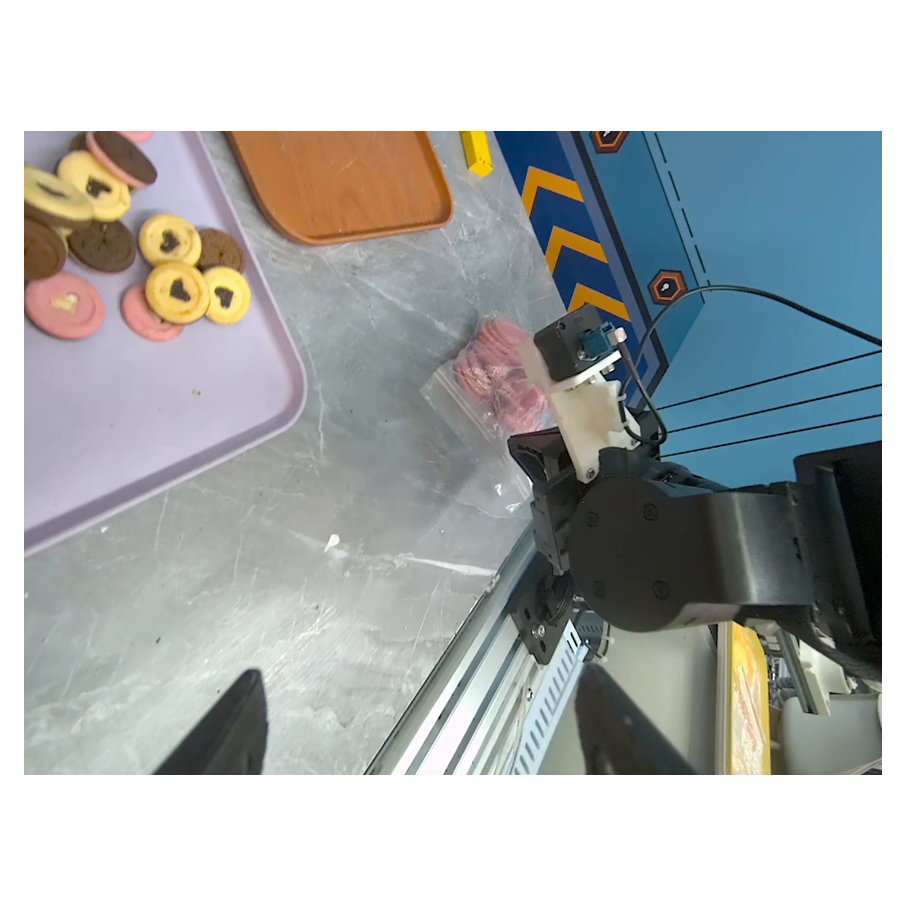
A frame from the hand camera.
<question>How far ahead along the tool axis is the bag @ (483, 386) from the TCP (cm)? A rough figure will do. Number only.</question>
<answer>30</answer>
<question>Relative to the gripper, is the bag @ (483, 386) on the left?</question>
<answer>nope</answer>
